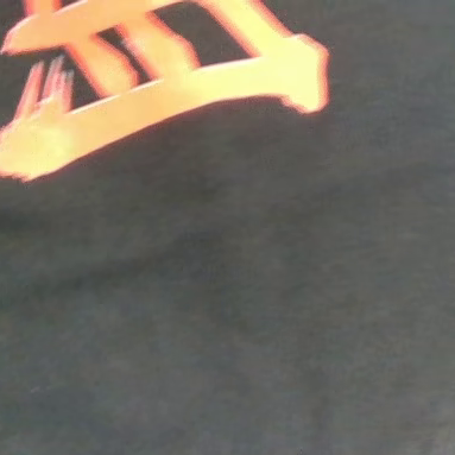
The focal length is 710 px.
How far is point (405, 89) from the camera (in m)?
0.153
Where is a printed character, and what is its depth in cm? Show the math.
Pixel: (164, 83)
Edges: (24, 90), (328, 90)
Apparent size = 328 - 24 = 304 px
Actual size ≈ 6.3 cm
Depth = focal length × actual size / apparent size = 710 × 6.3 / 304 = 14.7 cm
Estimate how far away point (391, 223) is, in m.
0.157
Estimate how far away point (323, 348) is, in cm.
16.1
